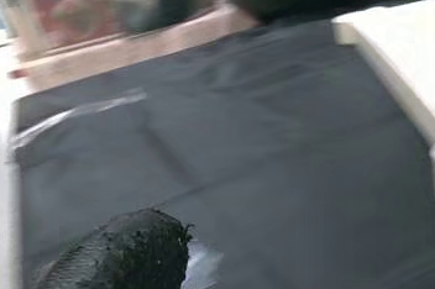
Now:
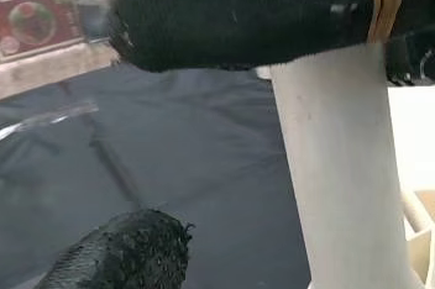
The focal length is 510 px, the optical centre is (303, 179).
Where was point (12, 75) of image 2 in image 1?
[56, 68]
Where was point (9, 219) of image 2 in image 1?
[67, 194]
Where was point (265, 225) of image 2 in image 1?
[308, 201]
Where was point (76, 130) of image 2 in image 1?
[123, 117]
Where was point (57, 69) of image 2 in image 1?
[97, 63]
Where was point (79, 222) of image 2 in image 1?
[134, 197]
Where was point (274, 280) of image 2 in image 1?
[319, 249]
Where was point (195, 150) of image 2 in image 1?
[238, 135]
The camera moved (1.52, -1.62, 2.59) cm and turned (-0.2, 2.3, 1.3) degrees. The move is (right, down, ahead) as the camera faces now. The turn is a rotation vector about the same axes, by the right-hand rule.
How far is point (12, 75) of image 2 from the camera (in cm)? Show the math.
Match in image 1: (56, 68)
Lens distortion: small
Corrected for the turn = (56, 68) rotated by (0.2, -2.3, -1.3) degrees = (27, 70)
Disparity in x = 27 - 12 = 15 px
Pixels from centre = 27 - 303 = -276 px
Depth = (focal length * move right - pixels from centre * move ahead) / disparity = (510 * 1.52 - (-276) * 2.59) / 15 = (775.2 - (-714.84)) / 15 = 1490.04 / 15 = 99.3 cm
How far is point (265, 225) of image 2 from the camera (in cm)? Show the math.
Match in image 1: (308, 201)
Lens distortion: small
Corrected for the turn = (308, 201) rotated by (0.2, -2.3, -1.3) degrees = (288, 199)
Disparity in y = 199 - 225 = -26 px
Pixels from centre = 199 - 179 = 20 px
Depth = (focal length * move down - pixels from centre * move ahead) / disparity = (510 * (-1.62) - 20 * 2.59) / (-26) = (-826.2 - 51.8) / (-26) = -878 / (-26) = 33.8 cm
